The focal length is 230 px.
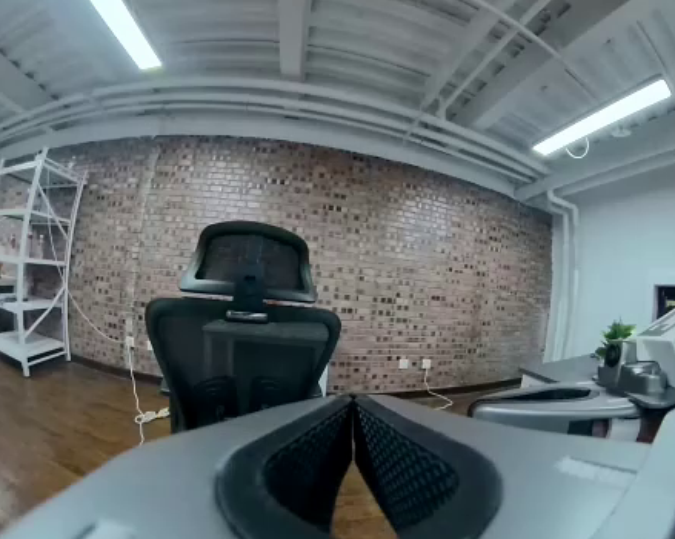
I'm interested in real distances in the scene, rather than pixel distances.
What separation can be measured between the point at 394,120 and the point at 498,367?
2.979 metres

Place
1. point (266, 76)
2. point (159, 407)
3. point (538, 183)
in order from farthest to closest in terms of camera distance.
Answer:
1. point (538, 183)
2. point (266, 76)
3. point (159, 407)

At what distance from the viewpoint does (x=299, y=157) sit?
2103 mm

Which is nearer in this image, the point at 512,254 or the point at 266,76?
the point at 266,76

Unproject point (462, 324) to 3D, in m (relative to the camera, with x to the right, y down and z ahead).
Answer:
(1.347, 0.593, 2.260)

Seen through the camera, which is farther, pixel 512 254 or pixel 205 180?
pixel 512 254

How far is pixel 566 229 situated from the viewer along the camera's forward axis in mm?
2152

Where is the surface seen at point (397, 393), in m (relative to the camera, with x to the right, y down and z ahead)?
(0.596, 1.262, 2.103)

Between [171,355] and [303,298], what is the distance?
39.1 cm

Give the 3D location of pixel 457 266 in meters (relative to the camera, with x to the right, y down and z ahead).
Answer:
(1.275, -0.044, 2.286)

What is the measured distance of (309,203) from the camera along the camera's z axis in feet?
6.873

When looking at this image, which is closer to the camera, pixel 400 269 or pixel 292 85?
pixel 292 85

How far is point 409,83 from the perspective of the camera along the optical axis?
182.8 centimetres

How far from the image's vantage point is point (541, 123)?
1.740m

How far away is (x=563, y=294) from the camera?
2.123 meters

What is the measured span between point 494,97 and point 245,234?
7.578ft

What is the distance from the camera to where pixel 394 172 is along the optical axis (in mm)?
2240

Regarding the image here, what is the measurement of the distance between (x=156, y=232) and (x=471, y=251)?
318.1 cm

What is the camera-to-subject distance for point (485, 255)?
7.704ft

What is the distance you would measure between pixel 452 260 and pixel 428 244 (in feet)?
1.099

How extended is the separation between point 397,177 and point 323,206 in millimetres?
825

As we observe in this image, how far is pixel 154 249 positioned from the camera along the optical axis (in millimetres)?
1861

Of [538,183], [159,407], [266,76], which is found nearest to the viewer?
[159,407]
